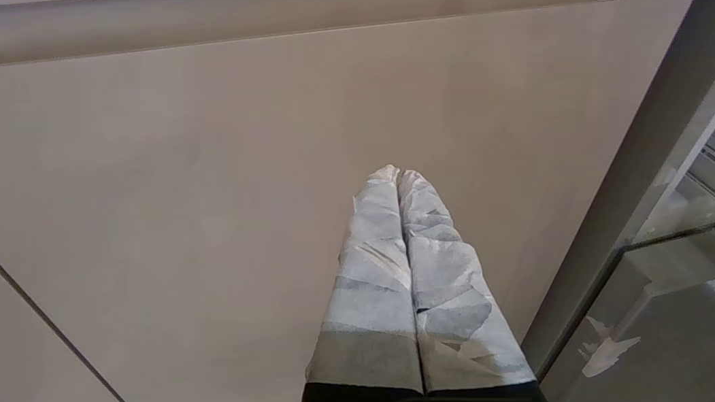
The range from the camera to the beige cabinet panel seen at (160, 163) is 252 mm.
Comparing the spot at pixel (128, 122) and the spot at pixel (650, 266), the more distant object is the spot at pixel (650, 266).
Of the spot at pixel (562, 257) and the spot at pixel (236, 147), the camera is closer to the spot at pixel (236, 147).
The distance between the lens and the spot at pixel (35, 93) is 208 mm.
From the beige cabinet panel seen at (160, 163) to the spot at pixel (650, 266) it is 449 mm.
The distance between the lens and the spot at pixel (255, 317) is 395 mm.
